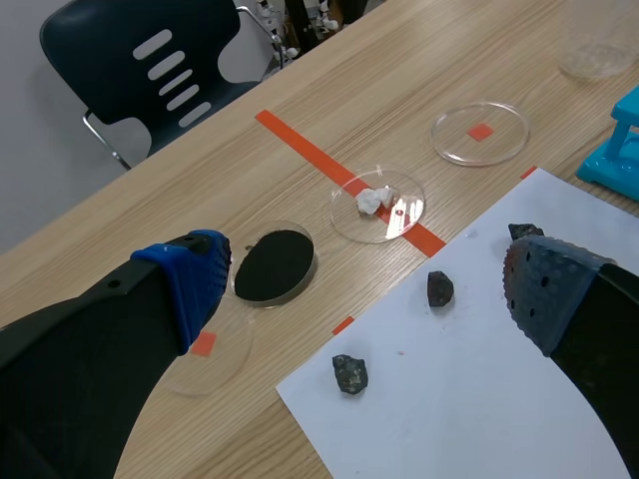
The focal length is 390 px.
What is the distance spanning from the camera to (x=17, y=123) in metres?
0.852

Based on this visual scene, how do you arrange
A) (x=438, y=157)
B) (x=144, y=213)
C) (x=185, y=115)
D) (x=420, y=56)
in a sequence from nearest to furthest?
(x=438, y=157) → (x=144, y=213) → (x=420, y=56) → (x=185, y=115)

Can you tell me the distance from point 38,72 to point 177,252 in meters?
1.055

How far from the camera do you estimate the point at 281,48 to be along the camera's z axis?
1812mm

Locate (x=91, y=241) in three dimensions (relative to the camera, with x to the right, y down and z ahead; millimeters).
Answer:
(-271, -5, 457)

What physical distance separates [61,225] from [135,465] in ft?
1.103

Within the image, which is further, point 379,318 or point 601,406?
point 379,318

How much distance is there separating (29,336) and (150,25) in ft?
3.454

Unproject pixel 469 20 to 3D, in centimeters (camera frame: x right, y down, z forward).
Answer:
(19.3, -29.8, 51.1)

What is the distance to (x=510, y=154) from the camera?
0.366 meters

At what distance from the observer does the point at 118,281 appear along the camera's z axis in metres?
0.084

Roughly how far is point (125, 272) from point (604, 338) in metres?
0.103

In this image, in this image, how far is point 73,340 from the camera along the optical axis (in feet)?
0.220

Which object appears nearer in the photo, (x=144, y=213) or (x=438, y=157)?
(x=438, y=157)

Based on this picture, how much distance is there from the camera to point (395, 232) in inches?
13.81

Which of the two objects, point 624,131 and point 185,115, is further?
point 185,115

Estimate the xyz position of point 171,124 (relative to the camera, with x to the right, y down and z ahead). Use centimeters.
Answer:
(-41.8, -33.8, 107.7)

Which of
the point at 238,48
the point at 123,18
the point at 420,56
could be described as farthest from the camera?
the point at 238,48

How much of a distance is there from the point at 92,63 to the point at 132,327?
0.977 m

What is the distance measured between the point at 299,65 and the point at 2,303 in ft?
1.561

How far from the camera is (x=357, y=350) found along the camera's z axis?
0.297 meters

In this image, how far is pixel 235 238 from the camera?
400 mm

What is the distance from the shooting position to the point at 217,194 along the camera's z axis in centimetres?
44.6
